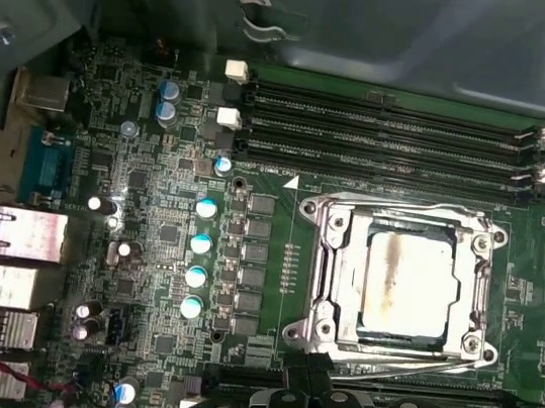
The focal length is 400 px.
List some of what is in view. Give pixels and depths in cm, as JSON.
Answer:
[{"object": "cpu", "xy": [403, 276], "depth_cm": 17.5}, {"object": "motherboard socket", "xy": [327, 282], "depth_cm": 17.4}]

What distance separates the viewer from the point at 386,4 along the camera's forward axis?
0.14 m

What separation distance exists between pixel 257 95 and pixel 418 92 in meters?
0.08

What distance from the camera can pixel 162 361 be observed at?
16.8 cm

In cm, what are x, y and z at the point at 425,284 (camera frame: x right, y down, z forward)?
(6.8, 3.6, 17.6)

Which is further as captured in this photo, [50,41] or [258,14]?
[258,14]

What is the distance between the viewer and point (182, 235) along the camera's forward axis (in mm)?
174

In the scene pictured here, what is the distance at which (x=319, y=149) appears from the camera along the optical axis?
18.3 centimetres

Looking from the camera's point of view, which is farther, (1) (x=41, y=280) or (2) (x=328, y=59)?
(2) (x=328, y=59)

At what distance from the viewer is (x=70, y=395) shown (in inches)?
6.17

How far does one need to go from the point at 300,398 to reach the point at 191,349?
0.07m

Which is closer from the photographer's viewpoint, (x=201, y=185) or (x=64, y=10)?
(x=64, y=10)

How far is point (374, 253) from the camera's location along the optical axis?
176 millimetres

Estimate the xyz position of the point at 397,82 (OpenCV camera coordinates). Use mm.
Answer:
(59, -58, 189)

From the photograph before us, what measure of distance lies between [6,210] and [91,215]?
0.04m

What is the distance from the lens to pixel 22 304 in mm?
137

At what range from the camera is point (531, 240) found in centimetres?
19.4

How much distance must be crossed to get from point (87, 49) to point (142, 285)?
105mm
